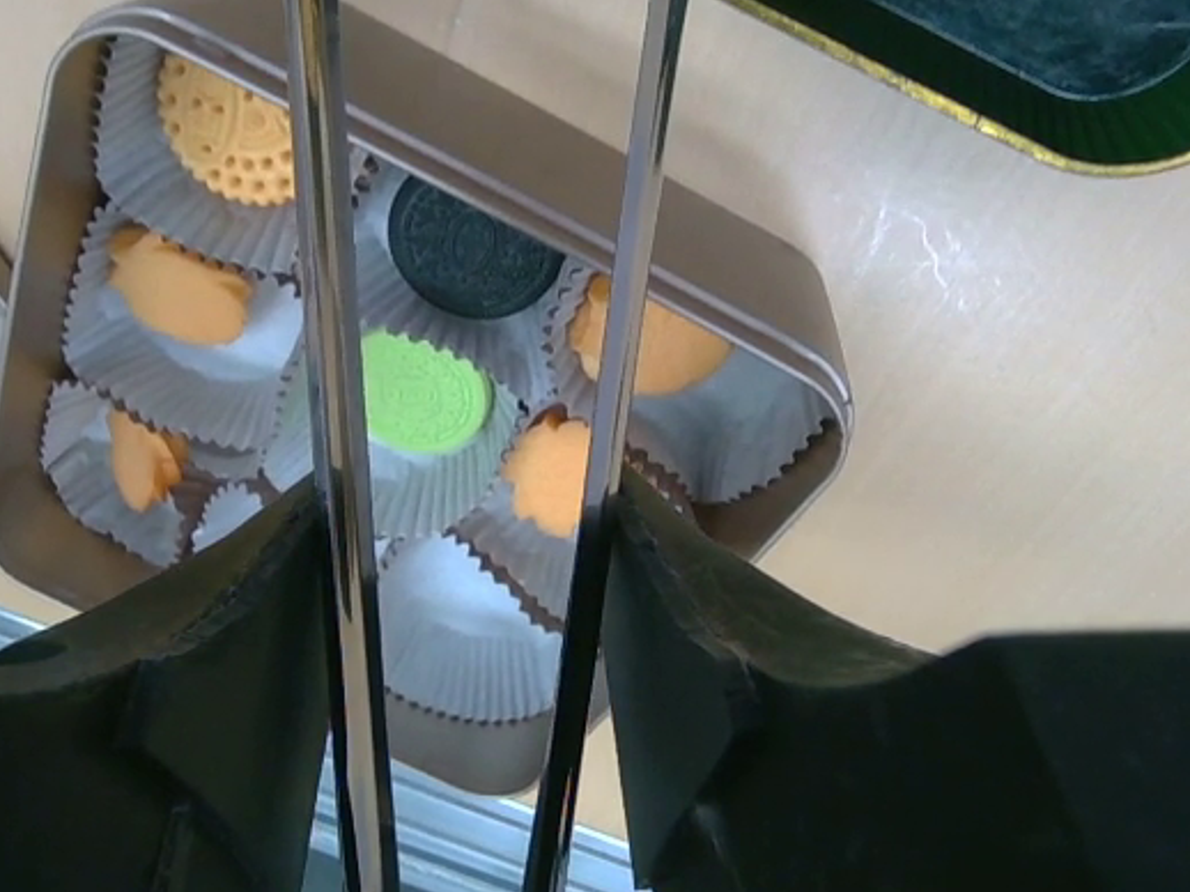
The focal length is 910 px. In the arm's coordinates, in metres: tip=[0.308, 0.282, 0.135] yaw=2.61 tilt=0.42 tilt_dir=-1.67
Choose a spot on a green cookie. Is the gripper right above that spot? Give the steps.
Green cookie: at (426, 389)
Where the gripper would land: (548, 267)
Gap right in the picture ≈ -0.036 m
Gap up in the picture ≈ -0.043 m
Picture right, in the arm's axes = (cos(yaw), sin(yaw)) = (cos(2.61), sin(2.61)) = (-0.862, 0.507)
Picture up, in the arm's axes = (-sin(yaw), cos(yaw)) = (-0.507, -0.862)
Move = gap right × picture right + gap up × picture up = -0.036 × (-0.862, 0.507) + (-0.043) × (-0.507, -0.862) = (0.053, 0.019) m
Goal = tip + move = (0.308, 0.282) + (0.053, 0.019) = (0.361, 0.301) m
Length of the move = √(0.053² + 0.019²) = 0.056 m
Lined up (within 0.02 m)? 0.056 ≥ 0.02, so no
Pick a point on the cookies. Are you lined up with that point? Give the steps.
Cookies: at (228, 132)
Where the gripper would land: (548, 267)
Gap right in the picture ≈ -0.081 m
Gap up in the picture ≈ 0.031 m
Picture right, in the arm's axes = (cos(yaw), sin(yaw)) = (cos(2.61), sin(2.61)) = (-0.862, 0.507)
Picture up, in the arm's axes = (-sin(yaw), cos(yaw)) = (-0.507, -0.862)
Move = gap right × picture right + gap up × picture up = -0.081 × (-0.862, 0.507) + 0.031 × (-0.507, -0.862) = (0.054, -0.068) m
Goal = tip + move = (0.308, 0.282) + (0.054, -0.068) = (0.362, 0.214) m
Length of the move = √(0.054² + (-0.068)²) = 0.087 m
Lined up (within 0.02 m)? 0.087 ≥ 0.02, so no
